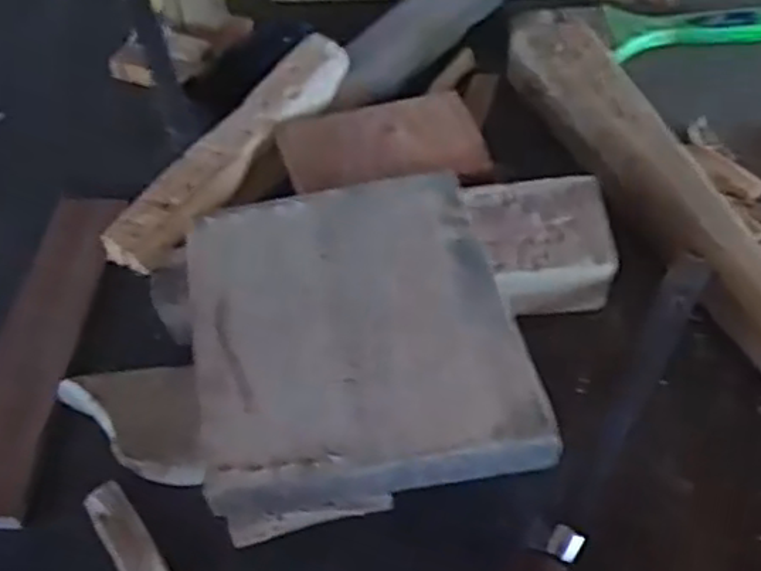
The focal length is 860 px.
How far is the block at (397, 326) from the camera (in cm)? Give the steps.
Edges: (202, 484), (559, 429)
Actual size ≈ 16.6 cm
Apparent size = sqrt((559 - 202)^2 + (484 - 429)^2) = 361 px
Distance from the camera = focal length * actual size / apparent size = 860 * 16.6 / 361 = 39.5 cm
